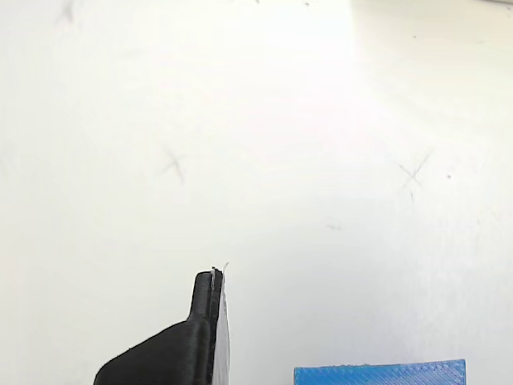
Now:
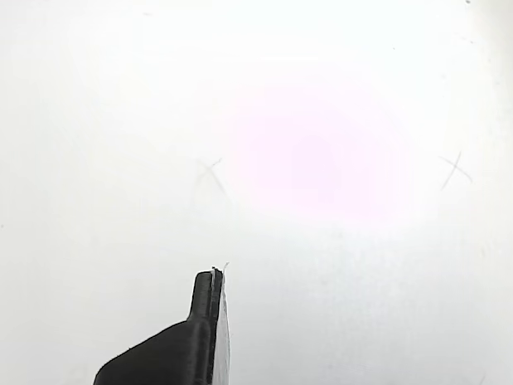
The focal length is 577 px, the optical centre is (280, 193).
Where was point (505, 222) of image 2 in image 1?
out of view
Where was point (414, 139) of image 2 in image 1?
out of view
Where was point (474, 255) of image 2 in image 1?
out of view
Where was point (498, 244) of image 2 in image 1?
out of view
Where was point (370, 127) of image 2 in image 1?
out of view
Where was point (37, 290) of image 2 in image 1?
out of view
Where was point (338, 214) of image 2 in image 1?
out of view
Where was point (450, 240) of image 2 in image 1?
out of view
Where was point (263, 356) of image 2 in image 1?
out of view
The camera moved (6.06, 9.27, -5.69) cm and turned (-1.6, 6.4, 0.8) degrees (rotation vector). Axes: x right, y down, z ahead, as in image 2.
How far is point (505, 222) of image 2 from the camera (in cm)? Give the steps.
In image 1: out of view, so can't triangulate
Depth by eye ≈ 22.7 cm
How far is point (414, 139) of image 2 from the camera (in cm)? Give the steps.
In image 1: out of view, so can't triangulate
Depth by eye ≈ 24.0 cm
